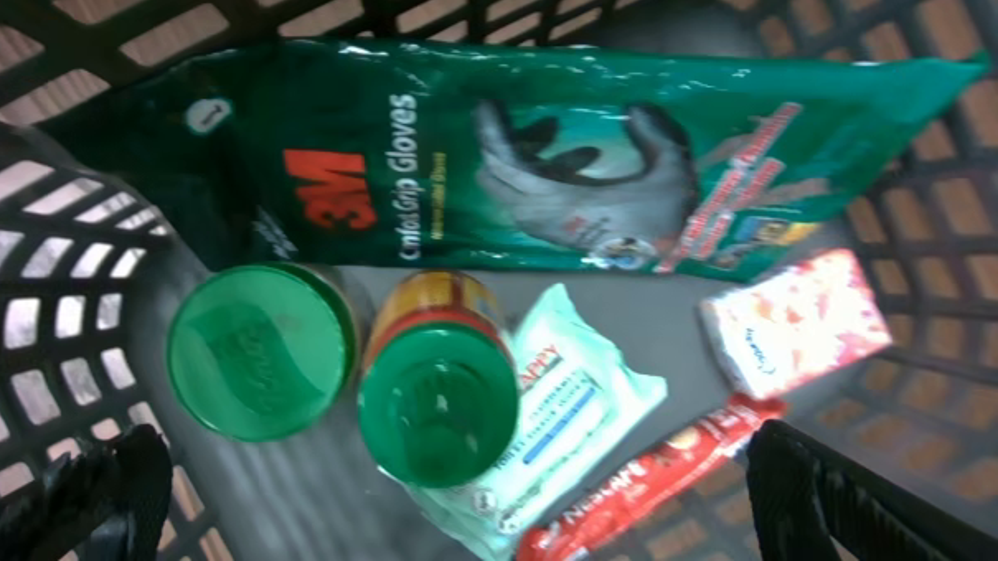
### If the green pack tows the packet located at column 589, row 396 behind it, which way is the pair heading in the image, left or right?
left

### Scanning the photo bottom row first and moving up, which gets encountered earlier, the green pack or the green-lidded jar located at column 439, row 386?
the green-lidded jar

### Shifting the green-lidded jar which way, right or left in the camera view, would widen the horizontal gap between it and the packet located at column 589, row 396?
left

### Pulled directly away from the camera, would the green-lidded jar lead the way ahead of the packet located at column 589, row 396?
no

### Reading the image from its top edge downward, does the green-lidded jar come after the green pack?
yes

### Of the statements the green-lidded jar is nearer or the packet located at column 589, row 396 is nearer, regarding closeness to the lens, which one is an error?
the packet is nearer

